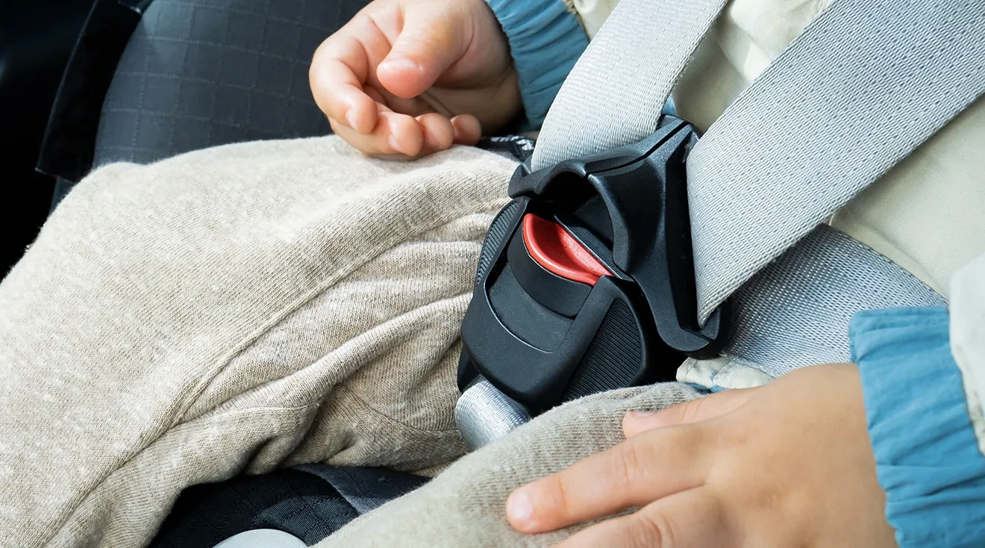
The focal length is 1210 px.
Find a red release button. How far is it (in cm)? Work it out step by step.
Position in the image: (560, 251)
Endpoints: (523, 224), (598, 279)
Apparent size = √((598 − 523)² + (279 − 224)²) = 93 px
True size ≈ 2.7 cm
Distance = focal length × true size / apparent size = 1210 × 2.7 / 93 = 35.1 cm
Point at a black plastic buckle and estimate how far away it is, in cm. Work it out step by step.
Position in the image: (582, 311)
Endpoints: (511, 397), (695, 128)
Apparent size = √((695 − 511)² + (397 − 128)²) = 326 px
True size ≈ 9.1 cm
Distance = focal length × true size / apparent size = 1210 × 9.1 / 326 = 33.8 cm
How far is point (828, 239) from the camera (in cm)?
32.2
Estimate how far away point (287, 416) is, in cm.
35.0
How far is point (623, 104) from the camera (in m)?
0.35
